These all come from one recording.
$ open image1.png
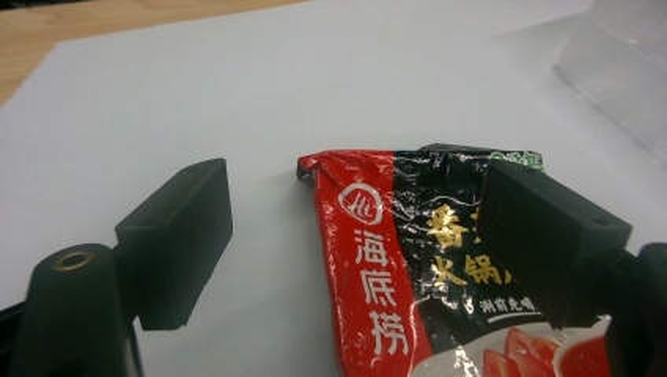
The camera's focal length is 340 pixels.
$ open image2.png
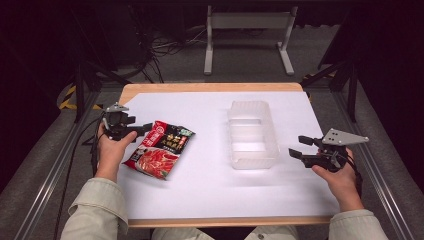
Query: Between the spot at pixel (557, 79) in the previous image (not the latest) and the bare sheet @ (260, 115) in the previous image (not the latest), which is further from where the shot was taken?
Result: spot at pixel (557, 79) in the previous image (not the latest)
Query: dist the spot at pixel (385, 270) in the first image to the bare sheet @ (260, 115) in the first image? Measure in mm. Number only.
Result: 133
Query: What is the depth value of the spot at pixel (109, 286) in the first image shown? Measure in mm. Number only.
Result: 59
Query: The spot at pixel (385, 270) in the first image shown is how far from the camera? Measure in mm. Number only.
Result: 163
